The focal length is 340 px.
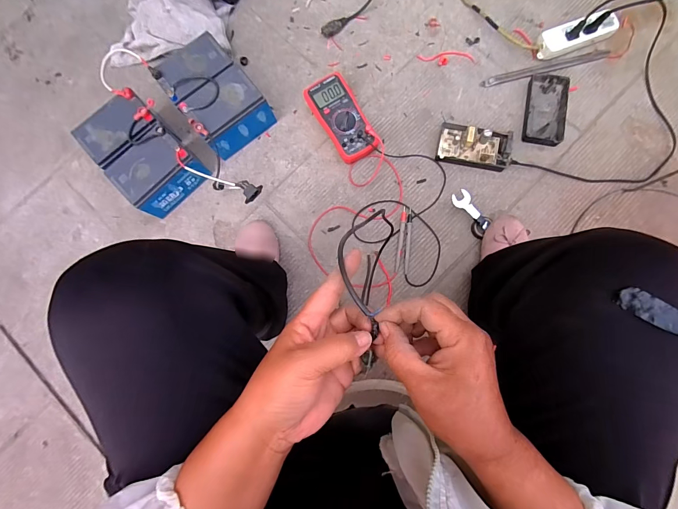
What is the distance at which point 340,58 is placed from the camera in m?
0.80

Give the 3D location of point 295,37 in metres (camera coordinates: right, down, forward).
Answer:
(-0.099, -0.514, 0.822)

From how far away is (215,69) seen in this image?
71.5cm

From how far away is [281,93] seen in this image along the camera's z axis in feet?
2.63

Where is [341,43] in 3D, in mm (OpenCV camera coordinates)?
(9, -493, 804)

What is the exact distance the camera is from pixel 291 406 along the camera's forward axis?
0.24 meters

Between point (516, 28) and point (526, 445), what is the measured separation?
2.912 feet

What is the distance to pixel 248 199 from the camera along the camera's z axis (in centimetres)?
68.8

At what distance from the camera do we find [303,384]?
0.796 feet

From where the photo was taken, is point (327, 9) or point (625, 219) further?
point (327, 9)

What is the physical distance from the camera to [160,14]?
0.78 metres

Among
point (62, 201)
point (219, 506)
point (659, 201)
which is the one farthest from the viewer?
point (62, 201)

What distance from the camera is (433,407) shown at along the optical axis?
236mm

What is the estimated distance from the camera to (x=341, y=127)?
728 mm

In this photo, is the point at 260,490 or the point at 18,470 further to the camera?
the point at 18,470

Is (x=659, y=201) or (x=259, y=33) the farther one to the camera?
(x=259, y=33)

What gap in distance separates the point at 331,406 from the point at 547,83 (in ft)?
2.64

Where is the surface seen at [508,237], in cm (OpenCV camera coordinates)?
(32.9, -3.3, 63.5)

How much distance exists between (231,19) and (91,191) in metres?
0.52

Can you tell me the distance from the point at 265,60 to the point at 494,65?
20.78 inches

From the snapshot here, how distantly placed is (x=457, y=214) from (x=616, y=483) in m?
0.55

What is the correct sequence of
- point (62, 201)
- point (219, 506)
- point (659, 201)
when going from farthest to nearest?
point (62, 201), point (659, 201), point (219, 506)

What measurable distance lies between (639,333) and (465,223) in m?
0.51
